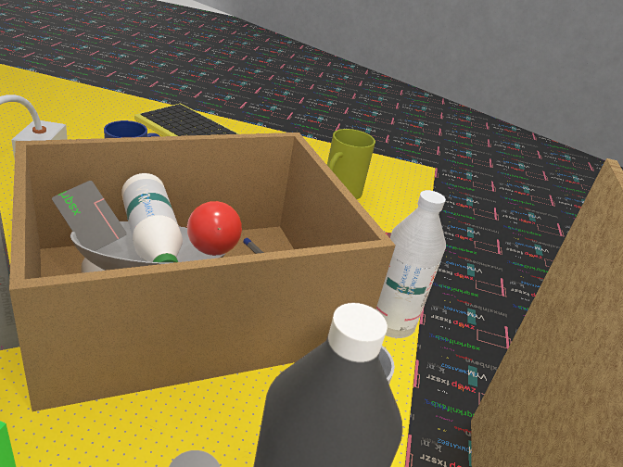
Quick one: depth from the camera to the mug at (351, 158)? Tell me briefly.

1000 mm or so.

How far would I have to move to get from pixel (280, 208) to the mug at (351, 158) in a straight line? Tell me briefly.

I get 178 mm.

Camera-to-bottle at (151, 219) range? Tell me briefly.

Looks like 658 mm.

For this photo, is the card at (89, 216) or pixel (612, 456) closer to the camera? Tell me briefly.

It looks like the card at (89, 216) is nearer.

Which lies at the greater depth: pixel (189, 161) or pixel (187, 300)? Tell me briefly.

My answer is pixel (189, 161).

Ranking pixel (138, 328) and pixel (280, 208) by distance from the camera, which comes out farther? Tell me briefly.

Pixel (280, 208) is farther.

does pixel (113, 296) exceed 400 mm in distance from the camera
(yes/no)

yes

